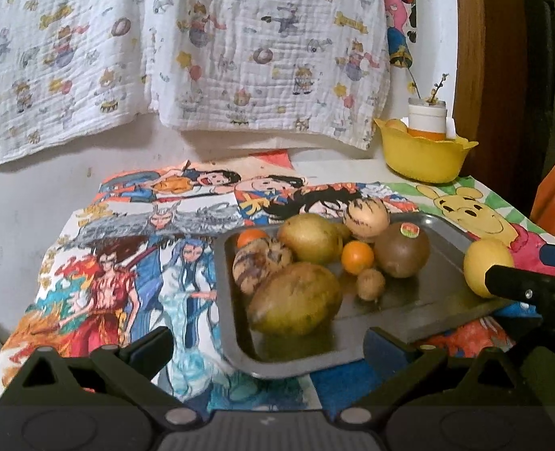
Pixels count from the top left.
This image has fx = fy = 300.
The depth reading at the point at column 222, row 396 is 16 centimeters.
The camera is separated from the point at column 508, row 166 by 60 centimeters.
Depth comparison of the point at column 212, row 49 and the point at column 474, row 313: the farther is the point at column 212, row 49.
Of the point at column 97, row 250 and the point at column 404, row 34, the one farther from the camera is the point at column 404, row 34.
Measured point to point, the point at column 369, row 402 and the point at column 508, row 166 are 83 centimeters apart.
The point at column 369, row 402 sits 6 centimeters from the camera.
